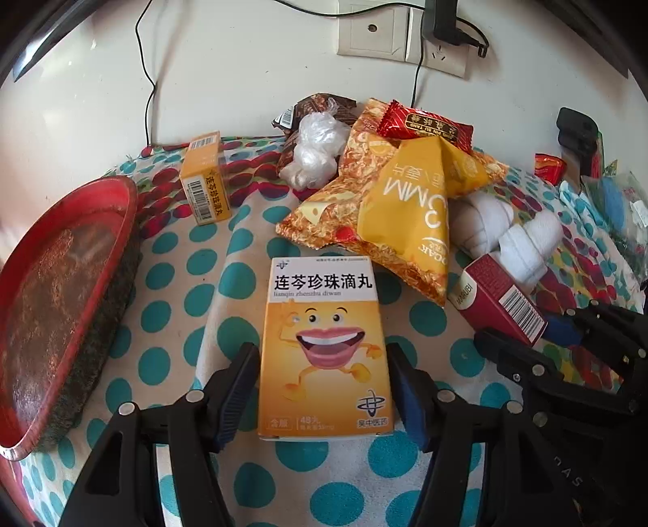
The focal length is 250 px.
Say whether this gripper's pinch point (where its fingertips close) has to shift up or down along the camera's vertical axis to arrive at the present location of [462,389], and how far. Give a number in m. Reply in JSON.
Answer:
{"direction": "down", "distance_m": 0.025}

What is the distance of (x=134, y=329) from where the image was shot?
0.129m

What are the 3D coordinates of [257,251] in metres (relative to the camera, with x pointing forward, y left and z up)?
(0.153, 0.039, 0.018)

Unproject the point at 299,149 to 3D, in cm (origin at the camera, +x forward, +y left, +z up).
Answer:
(18.8, 1.7, 10.9)

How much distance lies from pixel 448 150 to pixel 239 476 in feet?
0.652

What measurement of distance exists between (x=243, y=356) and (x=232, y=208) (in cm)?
14.3

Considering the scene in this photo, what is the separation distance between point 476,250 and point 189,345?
19.4cm

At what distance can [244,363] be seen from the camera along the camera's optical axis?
9.3cm

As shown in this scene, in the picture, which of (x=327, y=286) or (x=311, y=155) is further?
(x=311, y=155)

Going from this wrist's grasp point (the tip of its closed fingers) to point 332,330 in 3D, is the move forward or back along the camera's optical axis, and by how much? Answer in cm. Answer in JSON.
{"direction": "back", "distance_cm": 2.9}

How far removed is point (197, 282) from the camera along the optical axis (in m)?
0.152

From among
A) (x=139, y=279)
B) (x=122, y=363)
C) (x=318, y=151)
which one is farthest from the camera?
(x=318, y=151)

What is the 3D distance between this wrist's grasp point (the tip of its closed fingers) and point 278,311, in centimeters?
3.6

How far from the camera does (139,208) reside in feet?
0.683

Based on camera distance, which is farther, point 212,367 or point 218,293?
point 218,293

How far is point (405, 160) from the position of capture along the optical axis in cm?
11.7

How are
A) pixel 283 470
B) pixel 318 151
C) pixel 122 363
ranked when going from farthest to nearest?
pixel 318 151, pixel 122 363, pixel 283 470

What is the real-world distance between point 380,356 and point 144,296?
15.7 centimetres

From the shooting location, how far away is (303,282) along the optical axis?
115mm

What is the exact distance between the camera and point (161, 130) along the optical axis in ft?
0.905

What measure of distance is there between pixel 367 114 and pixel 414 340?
0.525 feet

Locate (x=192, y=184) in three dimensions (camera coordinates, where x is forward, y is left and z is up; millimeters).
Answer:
(154, 93, 70)

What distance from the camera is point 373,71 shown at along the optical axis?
22.4 cm

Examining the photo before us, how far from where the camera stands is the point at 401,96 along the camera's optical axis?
0.812ft

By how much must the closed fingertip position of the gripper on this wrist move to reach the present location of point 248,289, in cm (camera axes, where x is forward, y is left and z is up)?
(0.4, 4.0, 3.0)

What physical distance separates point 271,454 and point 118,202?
29.1 cm

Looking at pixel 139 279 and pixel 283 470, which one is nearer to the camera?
pixel 283 470
